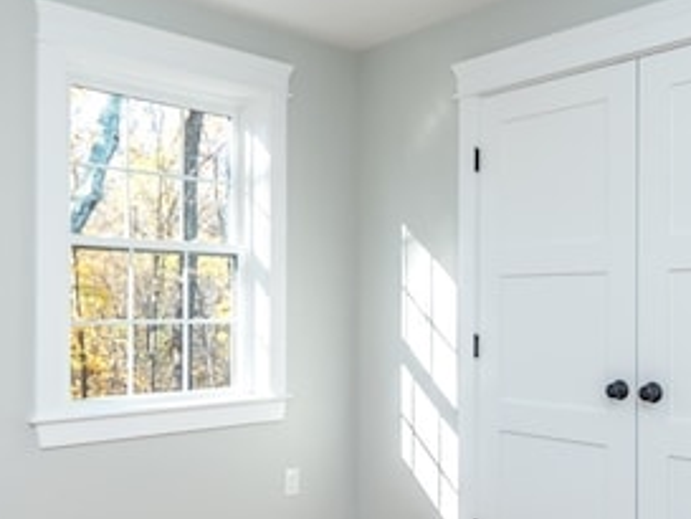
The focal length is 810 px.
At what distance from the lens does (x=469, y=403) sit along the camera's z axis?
11.1ft

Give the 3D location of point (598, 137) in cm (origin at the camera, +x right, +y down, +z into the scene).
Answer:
(93, -45, 288)

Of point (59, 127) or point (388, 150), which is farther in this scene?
point (388, 150)

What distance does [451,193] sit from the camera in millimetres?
3553

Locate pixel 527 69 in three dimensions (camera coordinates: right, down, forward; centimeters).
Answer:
(72, -75, 315)

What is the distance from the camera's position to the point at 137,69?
11.5 ft

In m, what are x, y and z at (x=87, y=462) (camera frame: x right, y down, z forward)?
(-0.94, 0.77, 3.33)

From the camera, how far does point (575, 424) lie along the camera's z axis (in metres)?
2.94

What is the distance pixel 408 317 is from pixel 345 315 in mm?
409

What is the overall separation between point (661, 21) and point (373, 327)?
78.3 inches

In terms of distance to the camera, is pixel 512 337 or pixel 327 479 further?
pixel 327 479

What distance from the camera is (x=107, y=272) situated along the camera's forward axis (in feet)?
11.5

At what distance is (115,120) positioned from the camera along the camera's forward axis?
11.8 ft

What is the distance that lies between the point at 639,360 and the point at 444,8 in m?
1.73

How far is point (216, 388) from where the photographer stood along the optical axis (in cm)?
379

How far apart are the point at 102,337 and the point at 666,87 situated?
237 centimetres

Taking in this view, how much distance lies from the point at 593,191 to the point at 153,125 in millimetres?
1884

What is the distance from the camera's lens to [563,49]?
3007 mm

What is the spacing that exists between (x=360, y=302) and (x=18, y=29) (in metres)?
1.79

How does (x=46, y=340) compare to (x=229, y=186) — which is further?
(x=229, y=186)

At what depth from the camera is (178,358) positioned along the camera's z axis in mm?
3683
